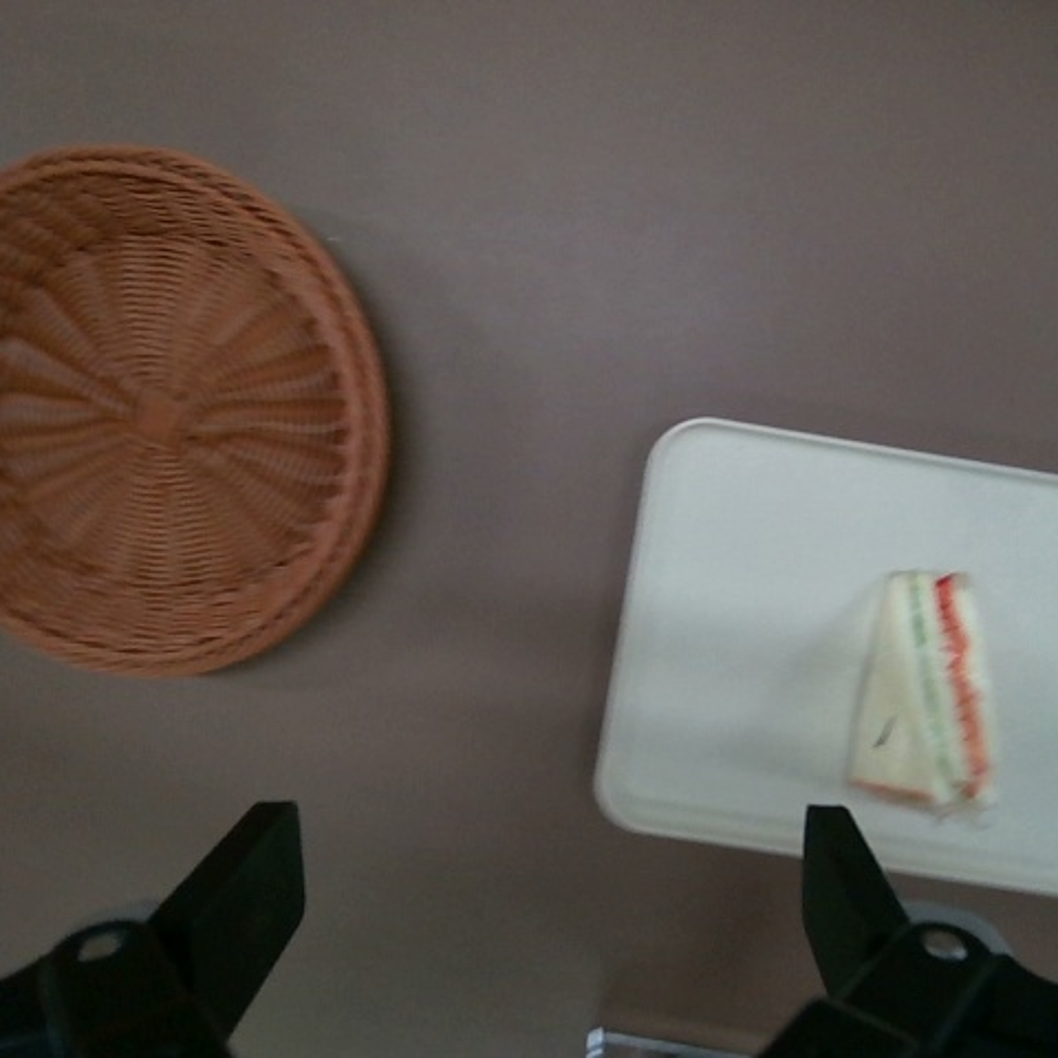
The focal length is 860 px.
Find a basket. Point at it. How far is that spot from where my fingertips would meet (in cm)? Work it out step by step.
Where the fingertips would meet: pixel (559, 814), depth: about 16.3 cm
Basket: pixel (148, 397), depth: about 50.9 cm
Forward = object depth - fingertip depth = 50.9 - 16.3 = 34.6 cm
Right of the fingertips: about -27.2 cm
Down from the fingertips: about -13.8 cm
Distance = sqrt(forward^2 + right^2 + down^2) = sqrt(34.6^2 + (-27.2)^2 + (-13.8)^2) = 46.1 cm
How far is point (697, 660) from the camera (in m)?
0.541
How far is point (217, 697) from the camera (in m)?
0.549
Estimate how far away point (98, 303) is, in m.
0.504
